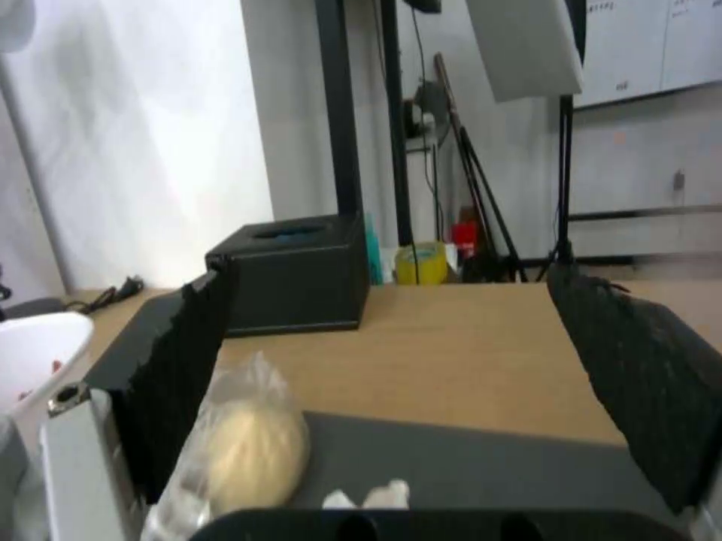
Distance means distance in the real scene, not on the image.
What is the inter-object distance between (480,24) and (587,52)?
1016 millimetres

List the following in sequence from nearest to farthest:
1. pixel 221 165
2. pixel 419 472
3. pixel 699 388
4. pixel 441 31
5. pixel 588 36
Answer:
pixel 699 388 < pixel 419 472 < pixel 221 165 < pixel 588 36 < pixel 441 31

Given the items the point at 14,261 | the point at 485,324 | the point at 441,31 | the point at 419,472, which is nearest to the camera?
the point at 419,472

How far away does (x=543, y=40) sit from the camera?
129.8 cm

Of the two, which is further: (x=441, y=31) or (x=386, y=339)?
(x=441, y=31)

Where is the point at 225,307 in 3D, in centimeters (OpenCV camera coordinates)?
(-4.1, 0.8, 11.0)

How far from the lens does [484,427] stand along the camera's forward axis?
12.41 inches

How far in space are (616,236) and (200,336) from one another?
2941 mm

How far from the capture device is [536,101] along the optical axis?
7.827 ft

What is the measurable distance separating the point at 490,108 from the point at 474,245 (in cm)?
71.2

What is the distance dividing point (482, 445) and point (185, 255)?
1.994ft

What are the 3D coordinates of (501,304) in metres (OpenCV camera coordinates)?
(0.183, 0.033, 0.483)

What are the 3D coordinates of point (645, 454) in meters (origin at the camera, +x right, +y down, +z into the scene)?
(0.066, 0.032, 0.085)

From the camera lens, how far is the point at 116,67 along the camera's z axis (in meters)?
0.632

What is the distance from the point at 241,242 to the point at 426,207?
51.44 inches

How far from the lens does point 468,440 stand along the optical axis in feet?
0.998

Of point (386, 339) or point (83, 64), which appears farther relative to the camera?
point (83, 64)

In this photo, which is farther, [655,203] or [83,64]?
[655,203]

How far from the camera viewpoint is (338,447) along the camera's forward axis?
1.040 feet

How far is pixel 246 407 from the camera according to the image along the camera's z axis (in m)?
0.272

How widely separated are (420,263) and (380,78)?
0.617 m

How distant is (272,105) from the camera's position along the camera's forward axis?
0.614 meters

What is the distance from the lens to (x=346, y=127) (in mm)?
672
